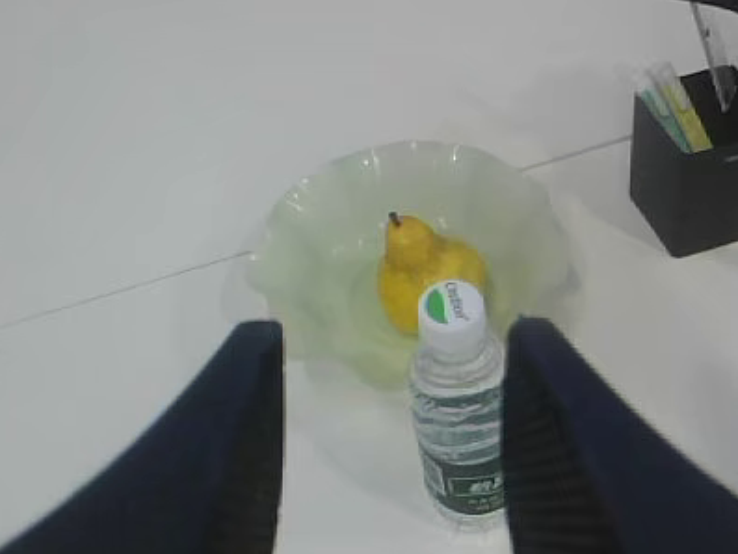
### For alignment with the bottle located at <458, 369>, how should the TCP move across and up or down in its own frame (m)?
0.036 metres right and 0.182 metres down.

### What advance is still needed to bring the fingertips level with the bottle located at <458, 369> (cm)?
About 26.6 centimetres.

